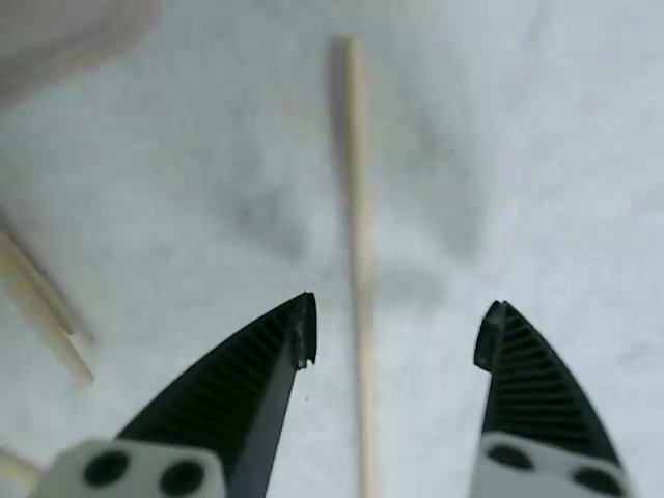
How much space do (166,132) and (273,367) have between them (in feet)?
0.253

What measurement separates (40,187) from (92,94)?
0.111 feet

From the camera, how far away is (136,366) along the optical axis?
0.168m

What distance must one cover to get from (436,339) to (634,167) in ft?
0.268

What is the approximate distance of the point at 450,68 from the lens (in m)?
0.130

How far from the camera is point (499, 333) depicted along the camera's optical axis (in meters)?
0.112

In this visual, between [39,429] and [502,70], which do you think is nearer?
[502,70]

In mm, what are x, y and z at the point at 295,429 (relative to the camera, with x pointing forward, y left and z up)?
(179, 18, -68)

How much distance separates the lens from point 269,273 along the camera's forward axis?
0.505ft

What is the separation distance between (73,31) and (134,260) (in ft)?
0.222

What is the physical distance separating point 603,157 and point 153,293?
0.484 feet

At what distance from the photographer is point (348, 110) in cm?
13.4

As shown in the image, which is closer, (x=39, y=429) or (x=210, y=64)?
(x=210, y=64)

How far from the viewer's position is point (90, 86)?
0.131 meters

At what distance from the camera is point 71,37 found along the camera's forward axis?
12.6 centimetres

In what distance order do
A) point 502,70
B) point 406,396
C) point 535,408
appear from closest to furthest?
1. point 535,408
2. point 502,70
3. point 406,396

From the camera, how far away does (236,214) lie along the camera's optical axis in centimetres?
14.6

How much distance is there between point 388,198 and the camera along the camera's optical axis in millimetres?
144

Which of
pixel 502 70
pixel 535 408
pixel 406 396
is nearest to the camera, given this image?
pixel 535 408

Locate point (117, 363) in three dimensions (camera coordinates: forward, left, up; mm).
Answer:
(167, 80, -41)

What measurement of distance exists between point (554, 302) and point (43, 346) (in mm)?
176

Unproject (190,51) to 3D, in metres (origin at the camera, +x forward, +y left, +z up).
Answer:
(0.128, 0.041, 0.054)
